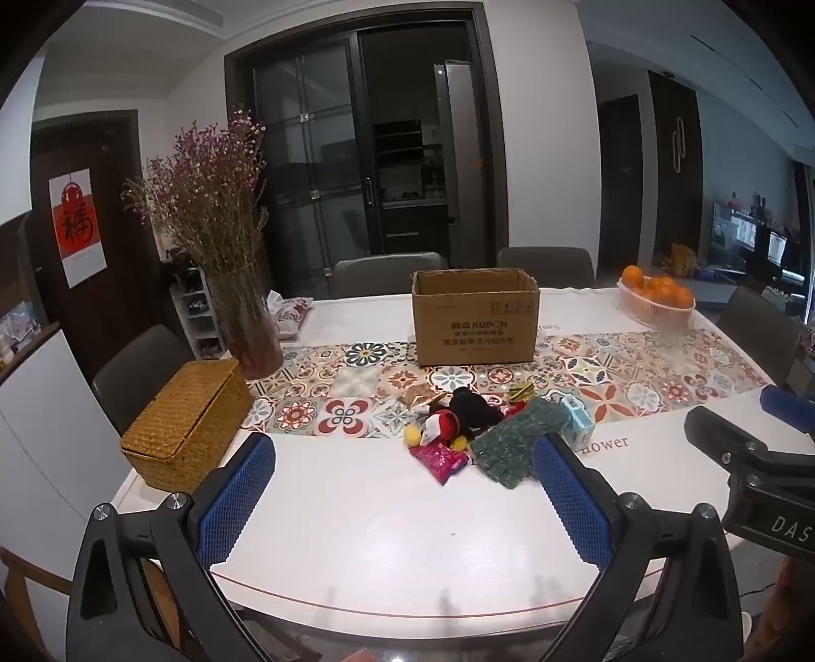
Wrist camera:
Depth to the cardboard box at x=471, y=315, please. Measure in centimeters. Roughly 55.5 centimeters.
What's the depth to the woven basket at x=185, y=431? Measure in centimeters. Roughly 37.6 centimeters.
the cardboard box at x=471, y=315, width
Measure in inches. Roughly 9.1 inches.
